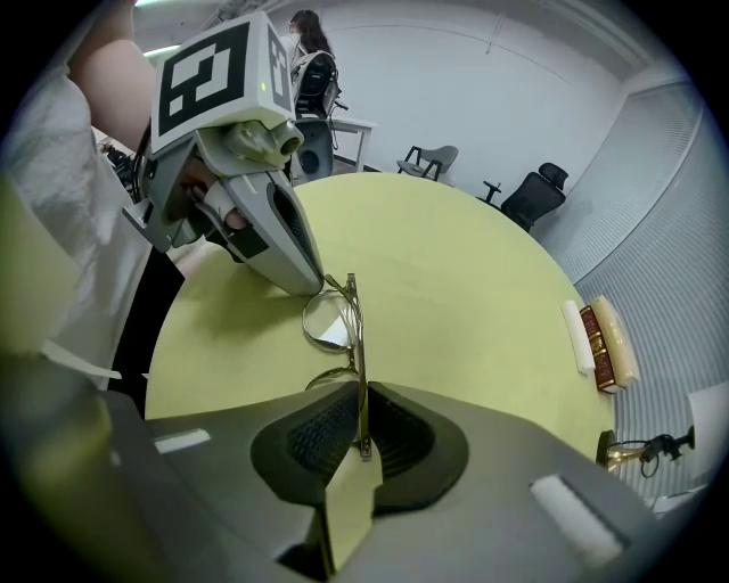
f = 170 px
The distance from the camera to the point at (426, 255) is 23.3 centimetres.
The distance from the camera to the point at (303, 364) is 12.6 centimetres.
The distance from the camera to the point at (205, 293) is 13.8 centimetres.
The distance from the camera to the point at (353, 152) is 222.9 centimetres.
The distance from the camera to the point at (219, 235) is 12.1 centimetres.
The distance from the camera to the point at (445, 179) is 183.4 centimetres.
